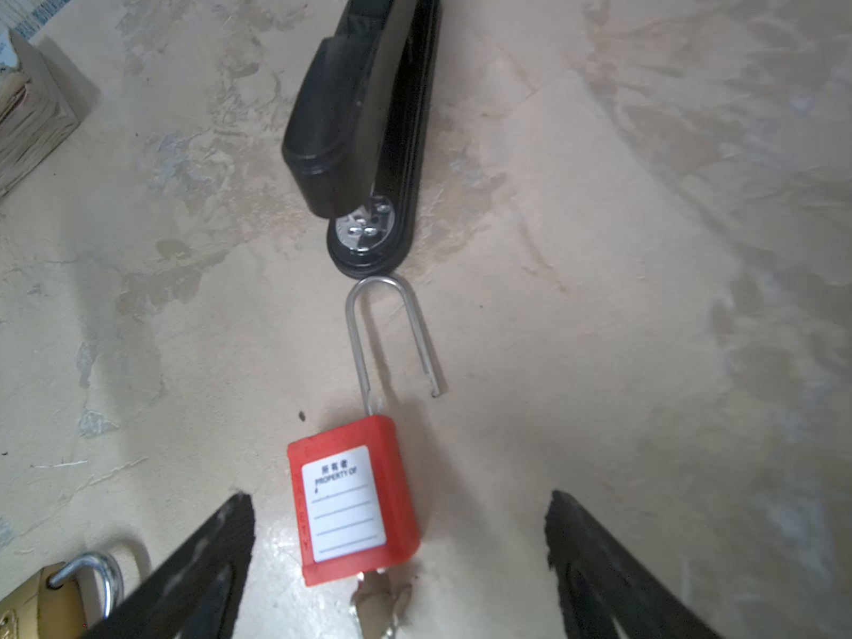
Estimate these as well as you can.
Is the red padlock near (352, 507) at a distance of more than 2 centimetres from the gripper's fingertips, in a straight line? Write 1 for yes and 0 for no.
1
What camera-frame translation would place the red padlock near (352, 507) exactly where the key near (376, 600) is (left/right, up/down, forward/back)?
Right 0.9 centimetres, down 2.8 centimetres and back 0.3 centimetres
